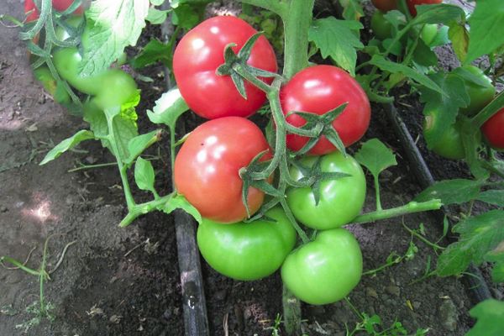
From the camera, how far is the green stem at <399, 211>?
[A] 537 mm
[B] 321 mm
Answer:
[A]
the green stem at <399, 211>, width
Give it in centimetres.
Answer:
0.6 cm
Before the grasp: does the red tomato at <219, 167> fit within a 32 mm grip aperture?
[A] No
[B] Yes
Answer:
[A]
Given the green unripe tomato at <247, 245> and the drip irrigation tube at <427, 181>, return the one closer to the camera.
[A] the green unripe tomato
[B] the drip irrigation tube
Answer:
[A]
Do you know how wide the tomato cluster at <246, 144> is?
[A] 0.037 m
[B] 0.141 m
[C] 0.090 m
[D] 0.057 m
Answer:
[B]
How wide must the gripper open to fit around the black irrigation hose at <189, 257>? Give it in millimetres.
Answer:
17 mm
